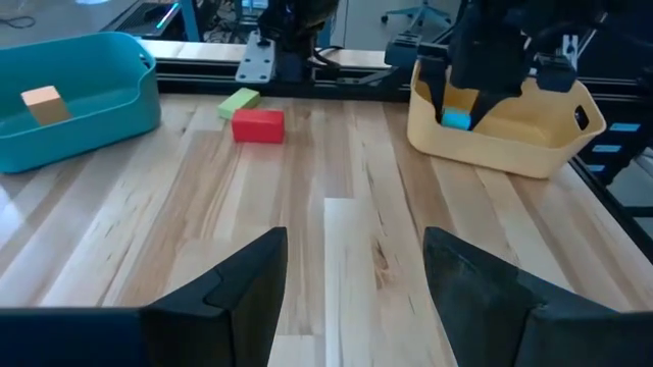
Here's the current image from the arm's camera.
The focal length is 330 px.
(1) Suppose each object is pasted where the other one was. Is the cube seen at (x=46, y=105) now to the right or left of the red block seen at (x=257, y=123)?
Solution: right
(2) Nudge the yellow-green block seen at (x=246, y=98) a little leftward in the picture: are the cube seen at (x=46, y=105) and the yellow-green block seen at (x=246, y=98) then further apart or closer together?
Solution: closer together
